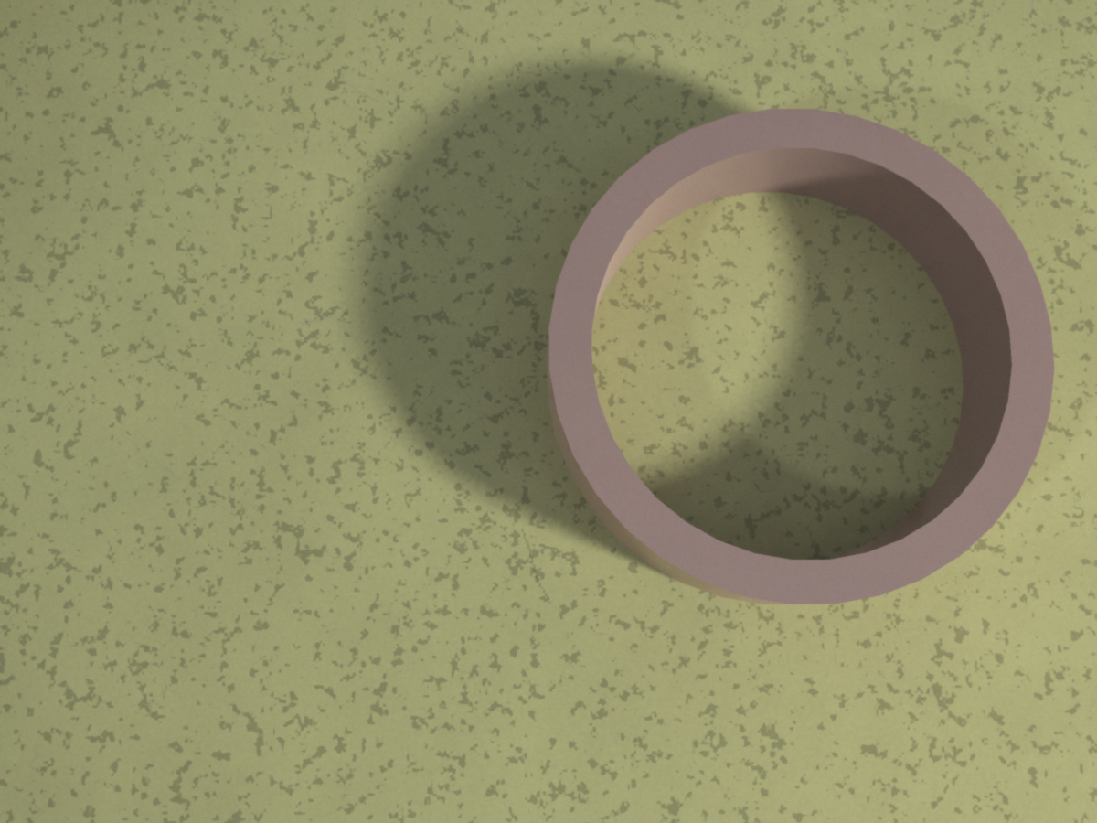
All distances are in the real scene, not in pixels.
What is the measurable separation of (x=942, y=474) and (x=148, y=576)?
0.156 m

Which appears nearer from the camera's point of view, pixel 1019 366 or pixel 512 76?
pixel 1019 366

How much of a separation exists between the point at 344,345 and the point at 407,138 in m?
0.045

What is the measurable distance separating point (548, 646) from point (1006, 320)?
0.104 m

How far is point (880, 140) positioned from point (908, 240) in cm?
2.6

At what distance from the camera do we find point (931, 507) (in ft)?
0.718

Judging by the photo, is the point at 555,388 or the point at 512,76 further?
the point at 512,76

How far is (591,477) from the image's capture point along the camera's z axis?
208 mm

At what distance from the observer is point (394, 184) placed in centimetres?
24.1

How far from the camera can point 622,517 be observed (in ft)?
0.679

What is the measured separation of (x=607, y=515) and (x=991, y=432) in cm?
7.1

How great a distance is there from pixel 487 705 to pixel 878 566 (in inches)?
3.04

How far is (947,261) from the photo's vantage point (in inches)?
9.02

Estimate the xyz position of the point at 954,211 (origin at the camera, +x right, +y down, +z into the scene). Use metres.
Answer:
(0.075, -0.037, 0.217)

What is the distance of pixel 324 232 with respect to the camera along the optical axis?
239 millimetres

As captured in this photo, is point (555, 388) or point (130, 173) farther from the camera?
point (130, 173)

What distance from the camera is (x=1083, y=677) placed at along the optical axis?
228mm

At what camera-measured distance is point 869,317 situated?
0.783 ft

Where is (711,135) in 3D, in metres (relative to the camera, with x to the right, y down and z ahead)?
(0.030, -0.051, 0.219)

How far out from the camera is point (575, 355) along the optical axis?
0.212 metres

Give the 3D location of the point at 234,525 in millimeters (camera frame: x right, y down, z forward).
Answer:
(-61, 22, 229)
